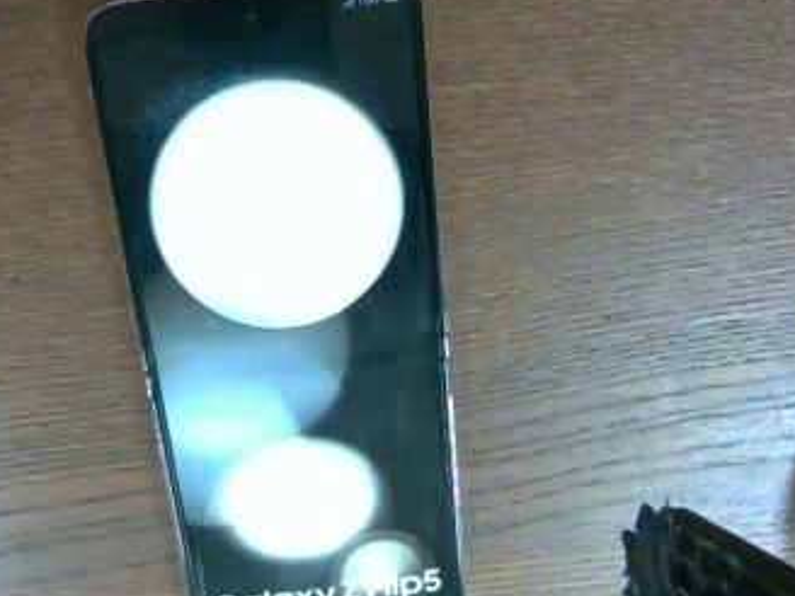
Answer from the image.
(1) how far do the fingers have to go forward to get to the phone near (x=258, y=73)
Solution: I'd say 4.1 inches.
